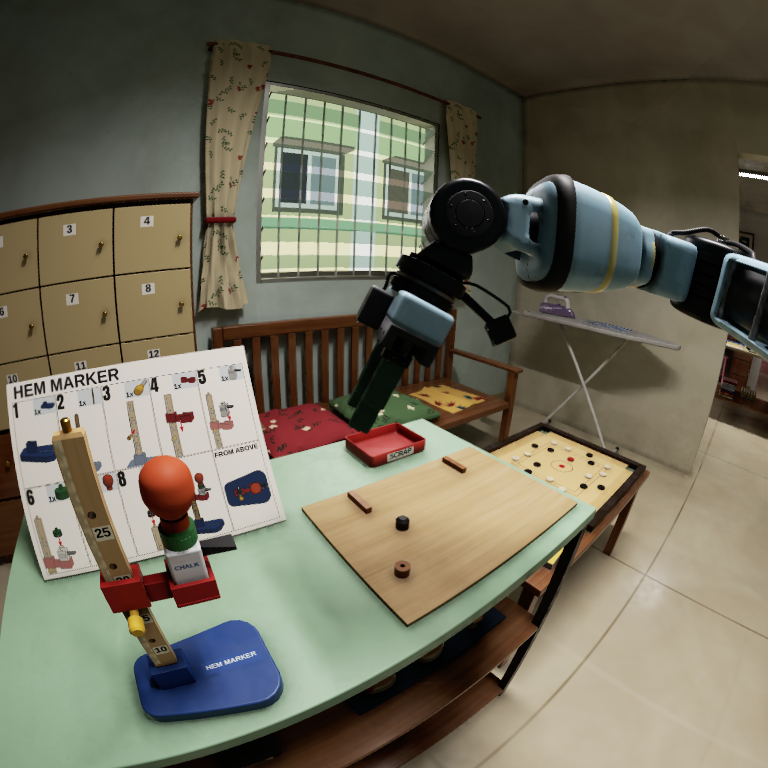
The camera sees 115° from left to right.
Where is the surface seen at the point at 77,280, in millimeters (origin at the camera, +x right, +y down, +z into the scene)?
(-1100, -372, 1023)

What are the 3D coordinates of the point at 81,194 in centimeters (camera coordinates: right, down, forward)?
(-132.2, -82.8, 114.8)

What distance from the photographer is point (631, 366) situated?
231.8cm

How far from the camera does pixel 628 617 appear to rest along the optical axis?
1.073 meters

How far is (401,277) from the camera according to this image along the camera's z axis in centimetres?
33.1

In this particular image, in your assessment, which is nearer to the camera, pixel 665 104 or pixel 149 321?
pixel 149 321

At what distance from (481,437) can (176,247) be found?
221.5 centimetres

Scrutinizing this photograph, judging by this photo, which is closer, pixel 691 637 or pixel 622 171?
pixel 691 637

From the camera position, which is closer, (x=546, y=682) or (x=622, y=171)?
(x=546, y=682)

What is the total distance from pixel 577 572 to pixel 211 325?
2.033 metres

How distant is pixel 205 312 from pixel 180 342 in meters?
0.419

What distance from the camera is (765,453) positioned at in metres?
2.184

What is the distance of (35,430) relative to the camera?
39.8 centimetres

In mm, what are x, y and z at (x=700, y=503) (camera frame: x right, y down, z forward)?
(1953, 737, 1700)

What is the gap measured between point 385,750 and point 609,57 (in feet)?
11.516

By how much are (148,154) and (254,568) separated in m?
1.757

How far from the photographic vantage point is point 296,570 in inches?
19.09

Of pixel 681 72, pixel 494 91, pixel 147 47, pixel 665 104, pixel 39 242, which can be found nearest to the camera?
pixel 39 242

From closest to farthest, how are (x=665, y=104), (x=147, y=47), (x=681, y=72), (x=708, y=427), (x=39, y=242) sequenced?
(x=39, y=242)
(x=147, y=47)
(x=681, y=72)
(x=665, y=104)
(x=708, y=427)

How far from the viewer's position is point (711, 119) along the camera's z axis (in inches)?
53.87

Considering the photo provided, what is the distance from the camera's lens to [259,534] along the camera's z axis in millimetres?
550

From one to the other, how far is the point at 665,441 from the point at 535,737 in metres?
2.210

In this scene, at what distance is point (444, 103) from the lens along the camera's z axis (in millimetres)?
2017
